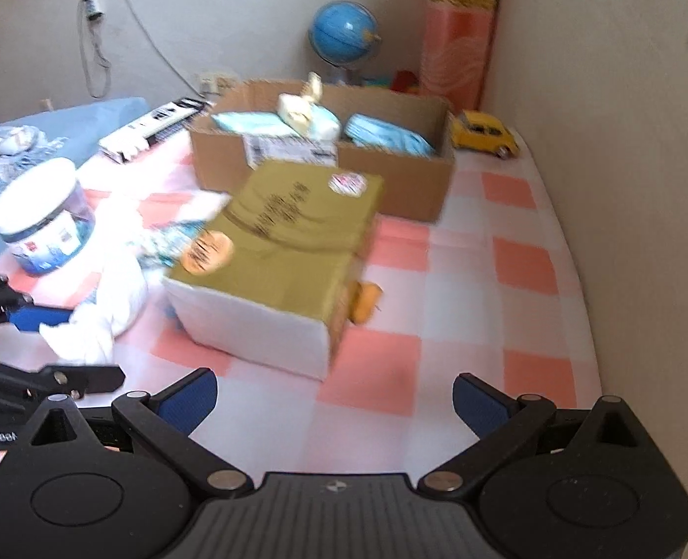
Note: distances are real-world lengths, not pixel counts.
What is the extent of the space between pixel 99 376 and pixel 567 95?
491mm

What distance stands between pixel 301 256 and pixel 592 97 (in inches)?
12.60

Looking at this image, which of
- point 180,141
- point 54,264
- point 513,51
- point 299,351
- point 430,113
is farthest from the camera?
point 513,51

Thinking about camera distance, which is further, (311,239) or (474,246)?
(474,246)

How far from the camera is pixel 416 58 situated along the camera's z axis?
1073mm

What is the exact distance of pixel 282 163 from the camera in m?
0.257

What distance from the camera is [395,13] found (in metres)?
0.966

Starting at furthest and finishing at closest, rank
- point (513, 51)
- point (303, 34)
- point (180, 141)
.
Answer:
1. point (303, 34)
2. point (513, 51)
3. point (180, 141)

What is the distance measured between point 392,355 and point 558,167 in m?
0.299

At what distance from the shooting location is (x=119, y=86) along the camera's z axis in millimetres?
1262

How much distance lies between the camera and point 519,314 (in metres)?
0.244

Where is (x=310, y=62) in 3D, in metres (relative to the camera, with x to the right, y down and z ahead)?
(-0.116, -0.777, 1.145)

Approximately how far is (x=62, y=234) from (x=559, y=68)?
560mm

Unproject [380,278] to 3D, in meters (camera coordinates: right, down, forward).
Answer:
(0.027, -0.001, 0.266)

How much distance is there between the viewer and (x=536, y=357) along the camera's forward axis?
0.721ft

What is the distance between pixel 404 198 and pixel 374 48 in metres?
0.921

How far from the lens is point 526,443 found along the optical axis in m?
0.067

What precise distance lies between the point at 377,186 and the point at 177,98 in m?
1.475

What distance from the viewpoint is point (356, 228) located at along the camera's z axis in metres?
0.210

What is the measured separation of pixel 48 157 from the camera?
0.591 meters

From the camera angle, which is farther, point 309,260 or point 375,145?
point 375,145

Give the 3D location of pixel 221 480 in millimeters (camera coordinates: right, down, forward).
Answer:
(-21, 35, 54)
